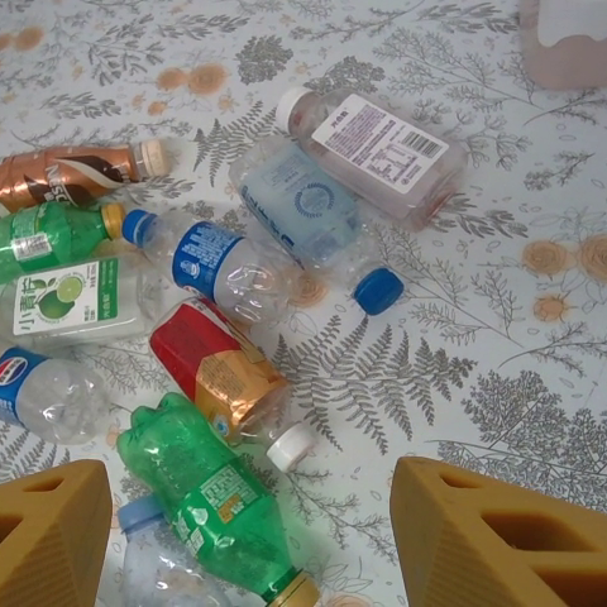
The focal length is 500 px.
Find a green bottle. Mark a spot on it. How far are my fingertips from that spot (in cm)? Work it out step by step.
Where the fingertips would meet: pixel (251, 484), depth ≈ 9.4 cm
Green bottle: pixel (223, 512), depth ≈ 29.2 cm
Ahead = object depth - fingertip depth = 29.2 - 9.4 = 19.8 cm
Right of the fingertips ≈ -1.5 cm
Down from the fingertips ≈ 9.0 cm
Total distance = sqrt(ahead^2 + right^2 + down^2) = sqrt(19.8^2 + (-1.5)^2 + 9.0^2) = 21.8 cm
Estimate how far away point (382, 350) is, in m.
0.36
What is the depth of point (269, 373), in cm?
32.9
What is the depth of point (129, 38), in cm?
55.5
